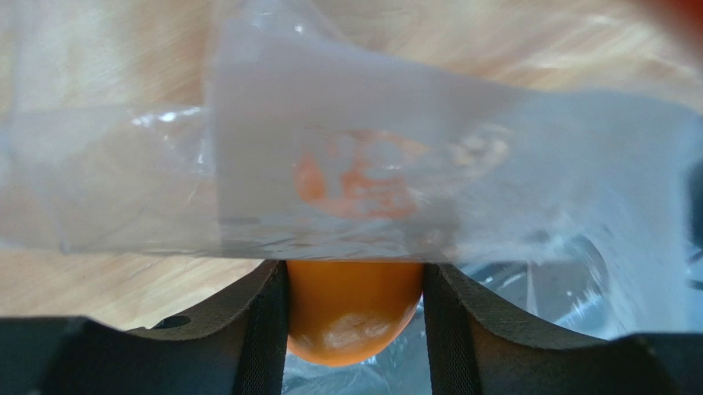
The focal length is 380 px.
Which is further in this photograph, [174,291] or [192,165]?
[174,291]

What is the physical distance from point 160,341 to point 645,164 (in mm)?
348

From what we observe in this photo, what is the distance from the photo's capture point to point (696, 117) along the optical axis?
27.5 centimetres

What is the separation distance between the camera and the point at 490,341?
70 millimetres

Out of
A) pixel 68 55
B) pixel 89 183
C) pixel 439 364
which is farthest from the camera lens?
pixel 89 183

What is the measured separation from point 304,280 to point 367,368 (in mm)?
216

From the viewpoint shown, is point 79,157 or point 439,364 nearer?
point 439,364

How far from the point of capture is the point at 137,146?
15.7cm

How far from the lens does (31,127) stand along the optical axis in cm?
14.1

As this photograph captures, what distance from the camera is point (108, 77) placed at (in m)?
0.141

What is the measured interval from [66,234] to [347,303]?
0.133 m

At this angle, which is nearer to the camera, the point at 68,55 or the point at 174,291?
the point at 68,55

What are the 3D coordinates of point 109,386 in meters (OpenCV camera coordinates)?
(-0.028, 0.022, 0.043)

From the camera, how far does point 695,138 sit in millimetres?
285

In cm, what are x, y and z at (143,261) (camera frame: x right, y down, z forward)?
(-10.1, 3.1, 18.5)

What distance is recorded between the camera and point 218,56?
0.149m

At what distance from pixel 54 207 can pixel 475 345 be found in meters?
0.172

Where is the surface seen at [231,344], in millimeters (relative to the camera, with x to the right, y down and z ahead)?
(-23, 29, 73)

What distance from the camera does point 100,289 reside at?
185 millimetres

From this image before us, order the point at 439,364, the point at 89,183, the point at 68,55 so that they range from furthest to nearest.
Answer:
the point at 89,183 > the point at 68,55 > the point at 439,364

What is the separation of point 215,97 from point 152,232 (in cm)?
7.3

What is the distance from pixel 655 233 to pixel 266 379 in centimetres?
34.8

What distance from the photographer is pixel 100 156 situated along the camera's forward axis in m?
0.155
